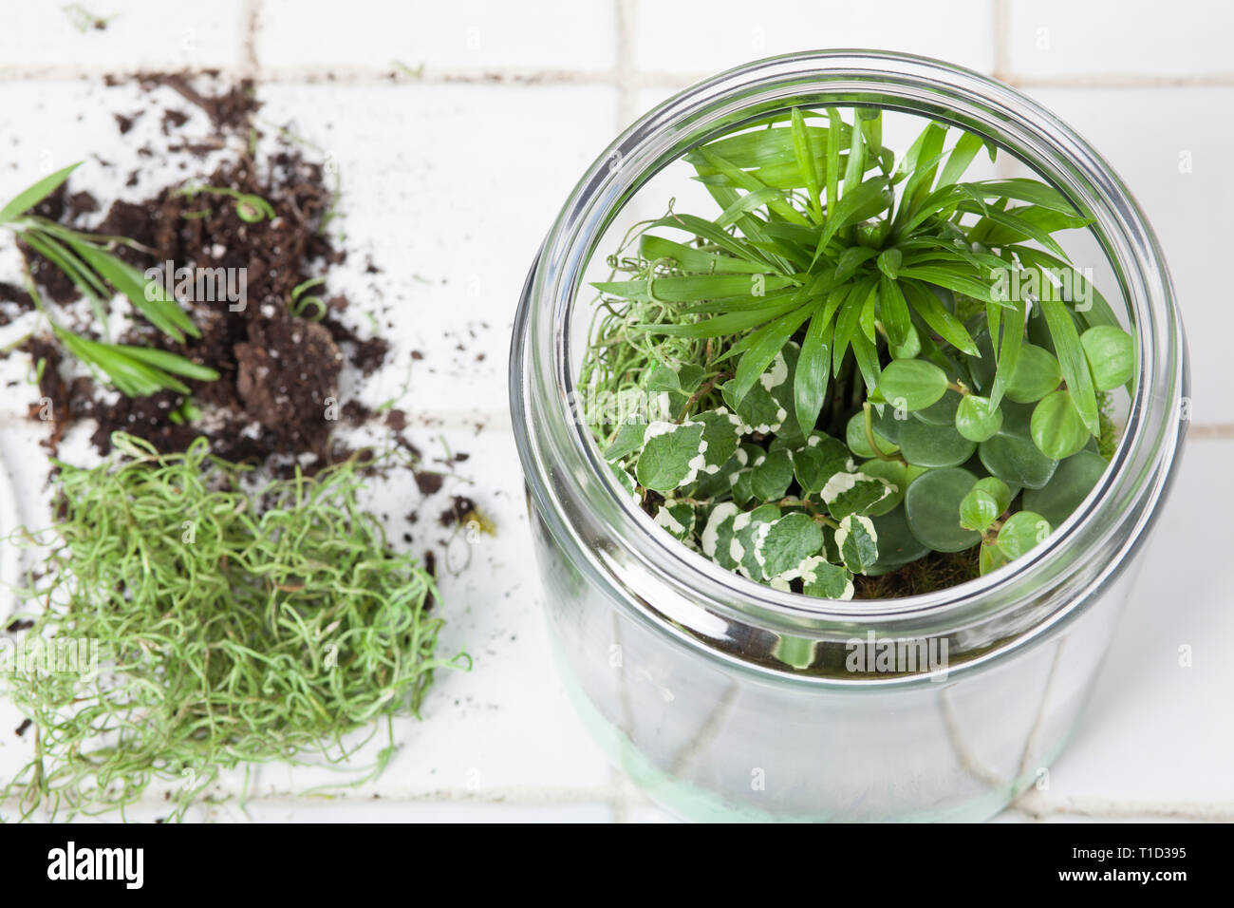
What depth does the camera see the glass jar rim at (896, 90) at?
It's roughly 33.0 centimeters from the lens.
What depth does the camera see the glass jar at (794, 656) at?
It's roughly 31.5 centimeters from the lens.
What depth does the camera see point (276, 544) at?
It's roughly 46.4 centimeters from the lens.
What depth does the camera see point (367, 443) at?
It's roughly 48.4 centimeters from the lens.
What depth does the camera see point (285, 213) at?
It's roughly 49.3 centimeters from the lens.
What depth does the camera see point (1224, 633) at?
It's roughly 46.0 centimeters from the lens.
